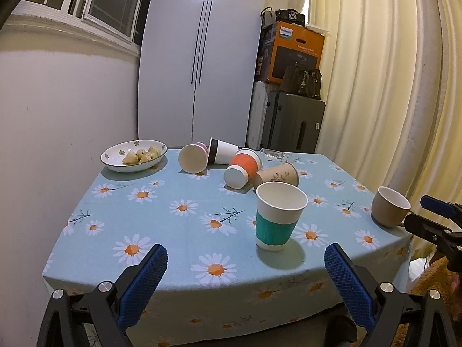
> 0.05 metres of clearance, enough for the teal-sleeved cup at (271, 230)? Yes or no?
No
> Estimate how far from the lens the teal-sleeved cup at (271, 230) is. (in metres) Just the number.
0.275
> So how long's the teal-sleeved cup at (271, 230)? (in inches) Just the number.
4.2
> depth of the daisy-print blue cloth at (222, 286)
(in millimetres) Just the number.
236
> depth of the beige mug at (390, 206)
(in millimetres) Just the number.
353
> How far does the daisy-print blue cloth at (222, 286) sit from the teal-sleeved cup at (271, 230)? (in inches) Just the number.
4.1
